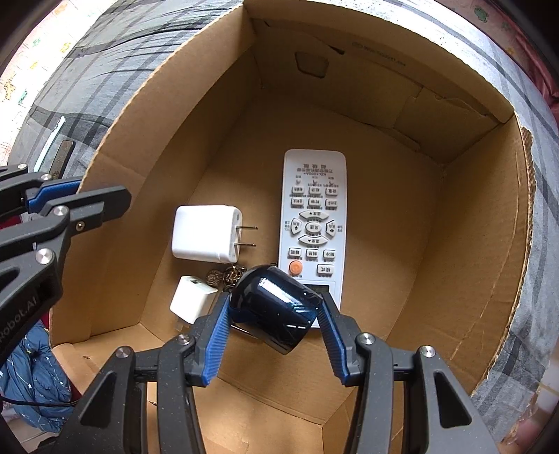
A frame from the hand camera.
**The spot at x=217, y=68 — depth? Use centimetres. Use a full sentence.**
The z-distance from the camera to the spot at x=217, y=68 is 10.9 cm.

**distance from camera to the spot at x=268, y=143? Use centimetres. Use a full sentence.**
In this image, the depth of the spot at x=268, y=143 is roughly 17.6 cm.

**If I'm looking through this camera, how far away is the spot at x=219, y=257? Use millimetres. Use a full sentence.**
Relative to the camera, the spot at x=219, y=257 sits at a depth of 147 mm.

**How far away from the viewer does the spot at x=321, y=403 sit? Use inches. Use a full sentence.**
From the lens, the spot at x=321, y=403 is about 5.9 in away.

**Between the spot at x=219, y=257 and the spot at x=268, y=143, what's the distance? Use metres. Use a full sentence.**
Taking depth into account, the spot at x=219, y=257 and the spot at x=268, y=143 are 0.108 m apart.

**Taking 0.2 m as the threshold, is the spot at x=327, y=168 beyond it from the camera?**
No.

